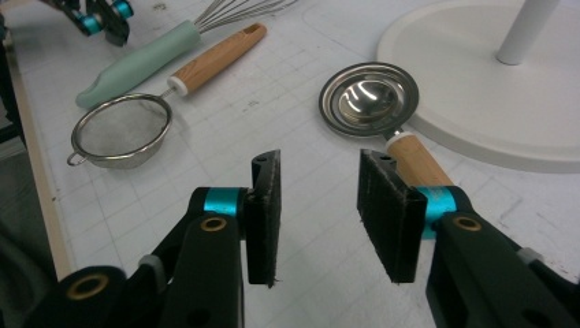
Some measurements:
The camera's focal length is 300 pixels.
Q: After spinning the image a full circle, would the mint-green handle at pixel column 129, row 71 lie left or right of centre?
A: left
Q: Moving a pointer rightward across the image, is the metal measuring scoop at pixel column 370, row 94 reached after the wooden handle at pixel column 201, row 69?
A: yes
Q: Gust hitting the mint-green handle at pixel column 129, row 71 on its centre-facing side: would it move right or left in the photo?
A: left
